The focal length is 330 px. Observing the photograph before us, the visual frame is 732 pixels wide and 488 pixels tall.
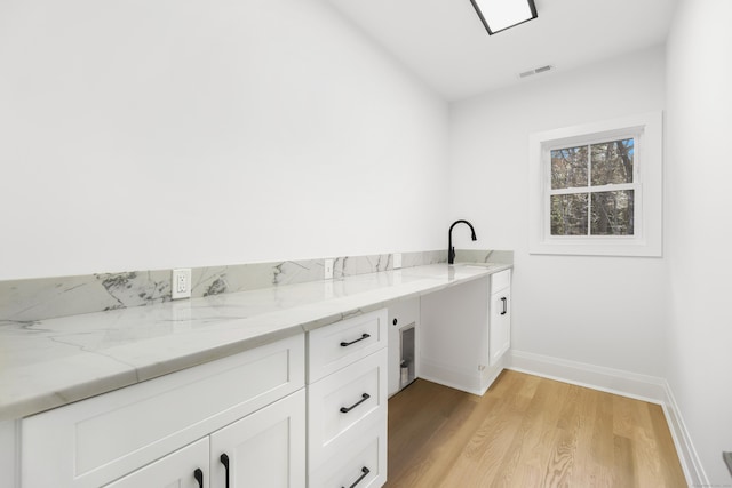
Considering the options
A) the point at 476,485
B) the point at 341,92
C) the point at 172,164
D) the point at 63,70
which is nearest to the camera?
the point at 63,70

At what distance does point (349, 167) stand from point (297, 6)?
0.87m

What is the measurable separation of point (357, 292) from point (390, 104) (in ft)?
5.20

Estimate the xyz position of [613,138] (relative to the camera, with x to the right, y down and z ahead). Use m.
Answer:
(1.90, -0.81, 2.51)

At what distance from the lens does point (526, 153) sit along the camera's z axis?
2.75 metres

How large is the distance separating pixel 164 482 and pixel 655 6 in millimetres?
3038

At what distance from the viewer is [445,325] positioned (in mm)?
2496

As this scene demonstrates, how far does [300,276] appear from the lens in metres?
1.69

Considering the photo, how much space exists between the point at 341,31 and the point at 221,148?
3.84 ft

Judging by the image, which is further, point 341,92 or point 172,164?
point 341,92

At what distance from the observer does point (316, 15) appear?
181 centimetres

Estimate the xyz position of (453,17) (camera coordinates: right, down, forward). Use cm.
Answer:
(54, -139, 200)

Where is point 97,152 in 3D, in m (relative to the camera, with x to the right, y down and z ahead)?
(-0.86, -0.29, 1.04)

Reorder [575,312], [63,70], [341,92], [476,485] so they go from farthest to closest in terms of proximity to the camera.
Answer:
[575,312] → [341,92] → [476,485] → [63,70]

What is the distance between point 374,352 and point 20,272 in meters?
1.12

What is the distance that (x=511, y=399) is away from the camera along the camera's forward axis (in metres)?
2.27

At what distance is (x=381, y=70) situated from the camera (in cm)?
231

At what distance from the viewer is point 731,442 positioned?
3.45ft

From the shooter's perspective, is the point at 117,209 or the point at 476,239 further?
the point at 476,239

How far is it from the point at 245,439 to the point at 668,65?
310cm

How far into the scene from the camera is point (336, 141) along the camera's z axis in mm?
1938

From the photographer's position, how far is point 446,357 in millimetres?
2480

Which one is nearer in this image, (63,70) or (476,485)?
(63,70)
